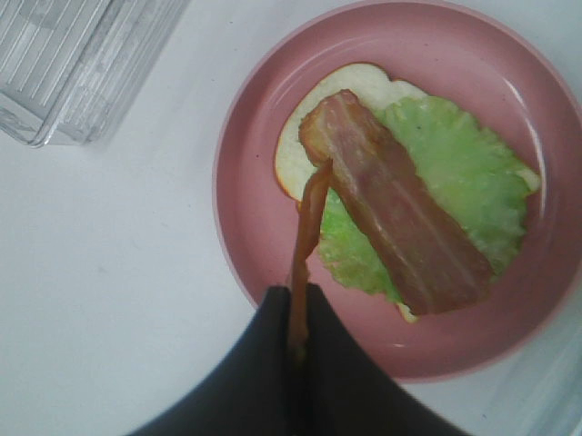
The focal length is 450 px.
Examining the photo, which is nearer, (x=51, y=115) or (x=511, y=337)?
(x=511, y=337)

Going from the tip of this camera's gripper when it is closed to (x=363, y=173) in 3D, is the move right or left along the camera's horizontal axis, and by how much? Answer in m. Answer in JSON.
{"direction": "right", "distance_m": 0.039}

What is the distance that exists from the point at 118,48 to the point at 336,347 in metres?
0.275

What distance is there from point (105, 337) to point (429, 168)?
231 mm

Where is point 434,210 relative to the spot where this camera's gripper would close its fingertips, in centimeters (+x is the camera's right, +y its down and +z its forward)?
(7.6, -2.7, 12.2)

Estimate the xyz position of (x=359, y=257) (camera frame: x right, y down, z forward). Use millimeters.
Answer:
(37, 31, 250)

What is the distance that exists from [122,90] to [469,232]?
0.232 m

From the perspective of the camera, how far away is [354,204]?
24.9cm

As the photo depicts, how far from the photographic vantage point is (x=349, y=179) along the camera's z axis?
249 millimetres

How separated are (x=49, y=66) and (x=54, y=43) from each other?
0.053ft

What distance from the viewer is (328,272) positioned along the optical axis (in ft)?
0.899

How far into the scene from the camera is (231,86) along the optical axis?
0.291 meters

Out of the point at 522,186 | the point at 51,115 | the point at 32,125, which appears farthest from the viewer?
the point at 32,125

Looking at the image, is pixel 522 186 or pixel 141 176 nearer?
pixel 522 186

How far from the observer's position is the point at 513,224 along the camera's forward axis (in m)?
0.240

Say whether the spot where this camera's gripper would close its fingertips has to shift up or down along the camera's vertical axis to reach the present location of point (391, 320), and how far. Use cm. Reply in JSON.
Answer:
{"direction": "down", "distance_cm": 3.8}

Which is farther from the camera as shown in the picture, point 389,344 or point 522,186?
point 389,344

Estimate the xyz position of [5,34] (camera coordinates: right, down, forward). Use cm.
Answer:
(-19.7, -11.5, 31.6)

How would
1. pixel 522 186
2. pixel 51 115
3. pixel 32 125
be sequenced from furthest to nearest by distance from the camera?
pixel 32 125
pixel 51 115
pixel 522 186

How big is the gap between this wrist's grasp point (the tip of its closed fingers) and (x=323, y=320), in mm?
25

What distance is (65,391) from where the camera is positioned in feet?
1.007

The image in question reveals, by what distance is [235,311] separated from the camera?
0.946 feet

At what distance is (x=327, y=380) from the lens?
7.6 cm

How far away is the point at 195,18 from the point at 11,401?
28.7 cm

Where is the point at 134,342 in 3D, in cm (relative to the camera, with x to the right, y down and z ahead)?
(-10.3, 9.2, 29.9)

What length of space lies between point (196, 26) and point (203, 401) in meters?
0.273

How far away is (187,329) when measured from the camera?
0.293 meters
